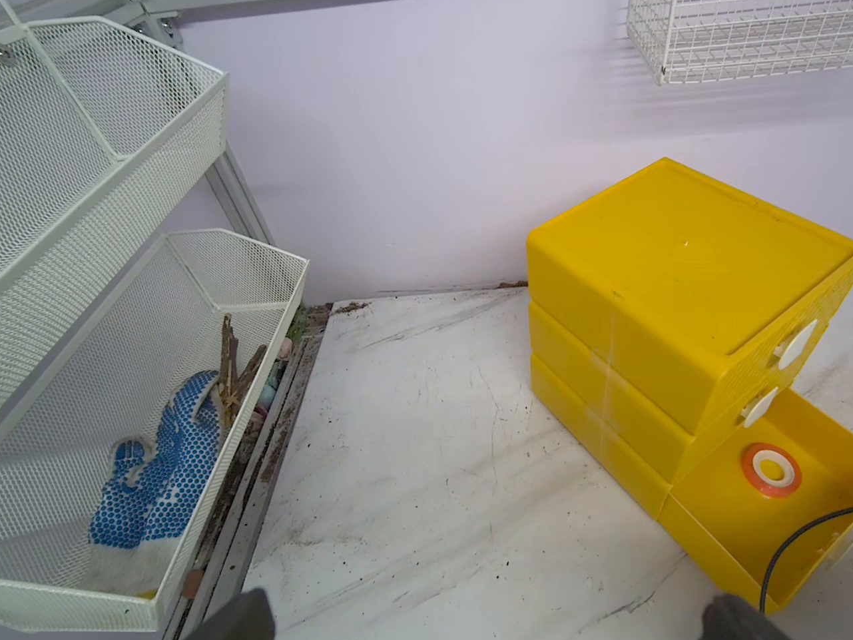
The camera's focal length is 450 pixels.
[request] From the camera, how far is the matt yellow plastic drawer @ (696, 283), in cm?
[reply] I'd say 34.4 cm.
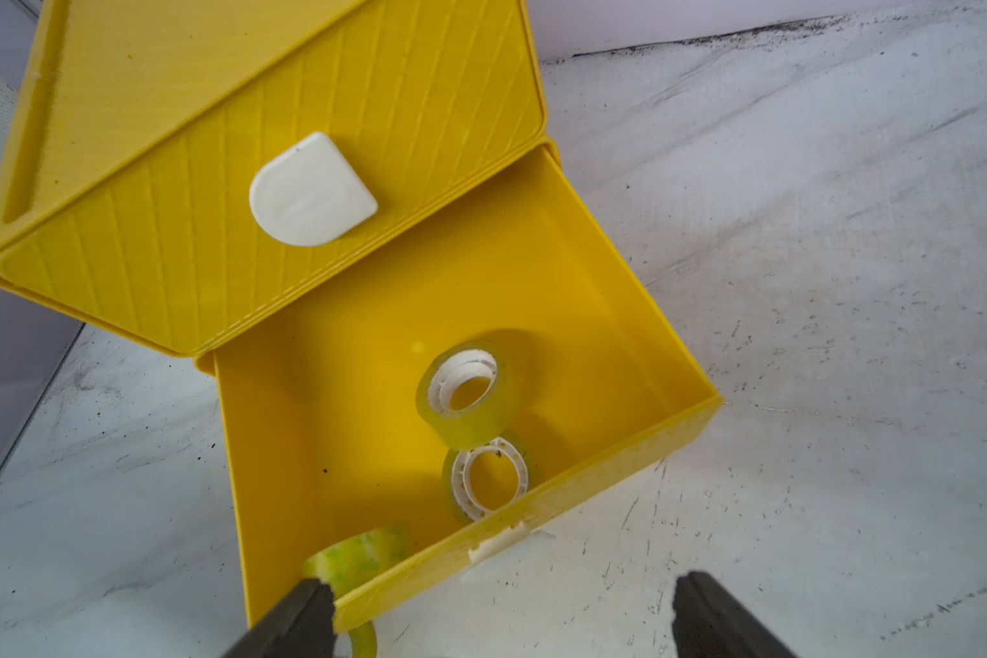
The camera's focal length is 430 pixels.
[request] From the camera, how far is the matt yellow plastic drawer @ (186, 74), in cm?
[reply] I'd say 14.5 cm.
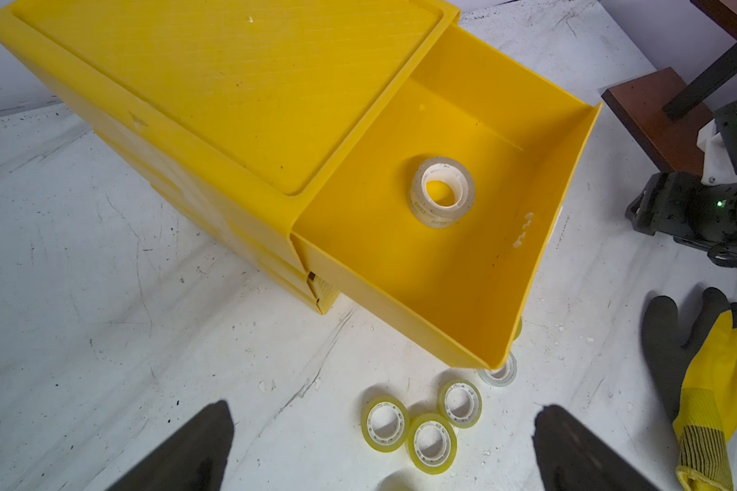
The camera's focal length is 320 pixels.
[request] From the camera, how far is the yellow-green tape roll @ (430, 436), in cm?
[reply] I'd say 31.9 cm.
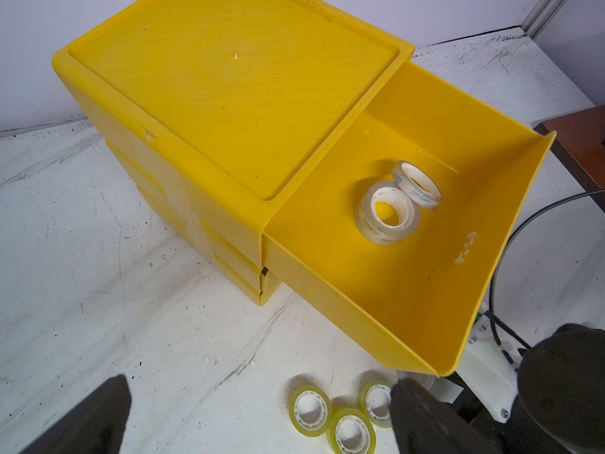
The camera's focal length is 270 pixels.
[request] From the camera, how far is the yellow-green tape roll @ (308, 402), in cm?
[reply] I'd say 31.2 cm.
